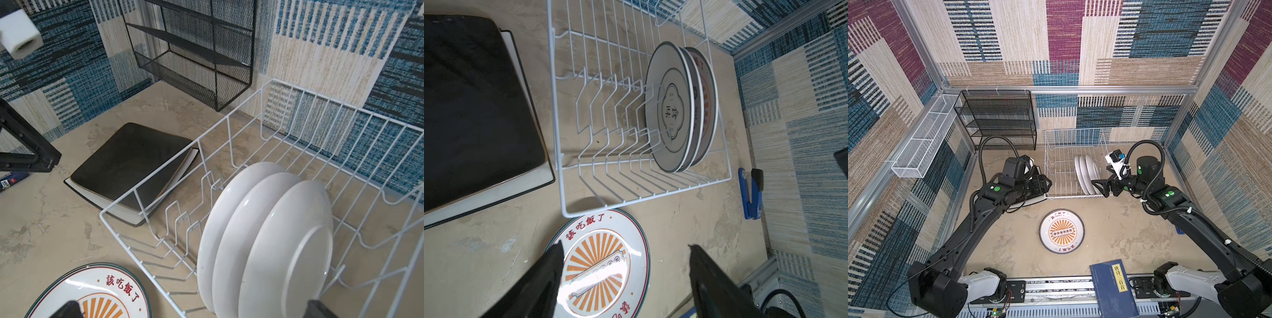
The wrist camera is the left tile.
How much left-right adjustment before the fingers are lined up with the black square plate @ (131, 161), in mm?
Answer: About 127 mm left, I think.
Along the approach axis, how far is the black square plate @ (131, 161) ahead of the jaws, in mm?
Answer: About 401 mm, forward only.
